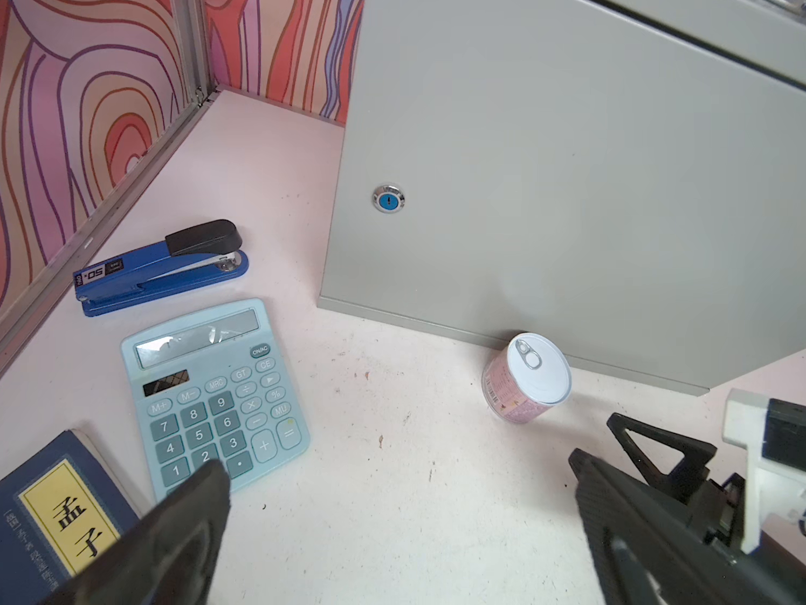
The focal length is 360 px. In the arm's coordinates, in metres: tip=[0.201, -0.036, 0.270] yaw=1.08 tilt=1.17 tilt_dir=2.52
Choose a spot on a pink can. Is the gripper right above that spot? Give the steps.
Pink can: at (527, 376)
Where the gripper would land: (302, 557)
Gap right in the picture ~ 0.197 m
Gap up in the picture ~ 0.138 m
Picture right, in the arm's axes = (cos(yaw), sin(yaw)) = (cos(1.08), sin(1.08)) = (0.471, 0.882)
Picture up, in the arm's axes = (-sin(yaw), cos(yaw)) = (-0.882, 0.471)
Move = gap right * picture right + gap up * picture up = 0.197 * (0.471, 0.882) + 0.138 * (-0.882, 0.471) = (-0.029, 0.239) m
Goal = tip + move = (0.201, -0.036) + (-0.029, 0.239) = (0.172, 0.203) m
Length of the move = sqrt((-0.029)**2 + 0.239**2) = 0.241 m
Lined up (within 0.02 m)? 0.241 >= 0.02, so no
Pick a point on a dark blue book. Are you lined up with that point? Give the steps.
Dark blue book: at (24, 538)
Where the gripper would land: (302, 557)
Gap right in the picture ~ -0.187 m
Gap up in the picture ~ 0.008 m
Picture right, in the arm's axes = (cos(yaw), sin(yaw)) = (cos(1.08), sin(1.08)) = (0.471, 0.882)
Picture up, in the arm's axes = (-sin(yaw), cos(yaw)) = (-0.882, 0.471)
Move = gap right * picture right + gap up * picture up = -0.187 * (0.471, 0.882) + 0.008 * (-0.882, 0.471) = (-0.095, -0.161) m
Goal = tip + move = (0.201, -0.036) + (-0.095, -0.161) = (0.106, -0.197) m
Length of the move = sqrt((-0.095)**2 + (-0.161)**2) = 0.187 m
Lined up (within 0.02 m)? 0.187 >= 0.02, so no
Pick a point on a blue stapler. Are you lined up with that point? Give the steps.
Blue stapler: at (200, 257)
Where the gripper would land: (302, 557)
Gap right in the picture ~ -0.143 m
Gap up in the picture ~ 0.229 m
Picture right, in the arm's axes = (cos(yaw), sin(yaw)) = (cos(1.08), sin(1.08)) = (0.471, 0.882)
Picture up, in the arm's axes = (-sin(yaw), cos(yaw)) = (-0.882, 0.471)
Move = gap right * picture right + gap up * picture up = -0.143 * (0.471, 0.882) + 0.229 * (-0.882, 0.471) = (-0.269, -0.018) m
Goal = tip + move = (0.201, -0.036) + (-0.269, -0.018) = (-0.068, -0.054) m
Length of the move = sqrt((-0.269)**2 + (-0.018)**2) = 0.270 m
Lined up (within 0.02 m)? 0.270 >= 0.02, so no
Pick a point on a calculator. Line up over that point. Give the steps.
Calculator: at (211, 385)
Where the gripper would land: (302, 557)
Gap right in the picture ~ -0.099 m
Gap up in the picture ~ 0.113 m
Picture right, in the arm's axes = (cos(yaw), sin(yaw)) = (cos(1.08), sin(1.08)) = (0.471, 0.882)
Picture up, in the arm's axes = (-sin(yaw), cos(yaw)) = (-0.882, 0.471)
Move = gap right * picture right + gap up * picture up = -0.099 * (0.471, 0.882) + 0.113 * (-0.882, 0.471) = (-0.146, -0.034) m
Goal = tip + move = (0.201, -0.036) + (-0.146, -0.034) = (0.055, -0.070) m
Length of the move = sqrt((-0.146)**2 + (-0.034)**2) = 0.150 m
Lined up to begin with (within 0.02 m)? 0.150 >= 0.02, so no
